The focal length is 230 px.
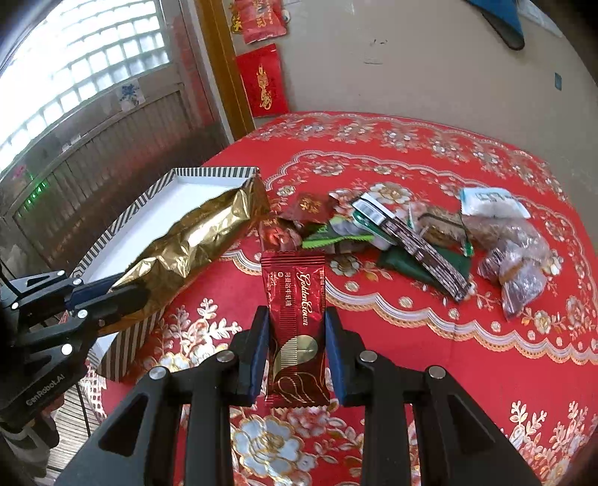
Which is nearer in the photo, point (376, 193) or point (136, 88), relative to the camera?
point (376, 193)

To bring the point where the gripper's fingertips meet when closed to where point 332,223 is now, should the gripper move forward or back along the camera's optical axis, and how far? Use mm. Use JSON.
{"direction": "forward", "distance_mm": 80}

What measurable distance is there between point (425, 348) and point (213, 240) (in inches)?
6.84

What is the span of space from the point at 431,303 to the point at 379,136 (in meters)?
0.38

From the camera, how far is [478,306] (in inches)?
6.20

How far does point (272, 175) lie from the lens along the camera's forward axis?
361mm

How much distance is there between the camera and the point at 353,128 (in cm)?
46.2

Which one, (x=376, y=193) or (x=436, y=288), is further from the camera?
(x=376, y=193)

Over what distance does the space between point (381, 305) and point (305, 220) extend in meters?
0.11

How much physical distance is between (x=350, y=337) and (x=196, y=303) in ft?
0.58

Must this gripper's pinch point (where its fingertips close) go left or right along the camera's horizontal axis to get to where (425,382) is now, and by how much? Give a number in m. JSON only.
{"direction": "right", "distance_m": 0.042}

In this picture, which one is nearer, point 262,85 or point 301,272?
point 301,272

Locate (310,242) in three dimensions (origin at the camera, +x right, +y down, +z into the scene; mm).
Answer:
(13, -8, 203)

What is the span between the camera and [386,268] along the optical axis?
0.679ft

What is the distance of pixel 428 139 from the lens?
391 millimetres

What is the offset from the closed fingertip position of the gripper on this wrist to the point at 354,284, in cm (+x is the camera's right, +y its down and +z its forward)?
(5.1, -0.8, 7.3)

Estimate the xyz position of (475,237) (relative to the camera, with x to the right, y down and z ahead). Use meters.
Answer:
(0.186, -0.016, 0.186)

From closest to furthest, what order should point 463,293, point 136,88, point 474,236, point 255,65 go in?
point 463,293 < point 474,236 < point 136,88 < point 255,65

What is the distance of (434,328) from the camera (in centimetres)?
15.8

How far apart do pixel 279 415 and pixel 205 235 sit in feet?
0.45

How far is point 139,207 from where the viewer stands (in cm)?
34.7

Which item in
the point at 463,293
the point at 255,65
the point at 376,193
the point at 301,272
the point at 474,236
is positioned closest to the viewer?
the point at 301,272

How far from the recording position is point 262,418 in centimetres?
13.6

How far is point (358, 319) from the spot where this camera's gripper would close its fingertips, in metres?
0.07

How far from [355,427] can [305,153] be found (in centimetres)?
41.1

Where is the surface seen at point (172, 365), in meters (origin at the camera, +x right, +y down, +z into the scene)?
(-0.115, 0.105, 0.172)

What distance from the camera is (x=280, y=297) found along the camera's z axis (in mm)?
108
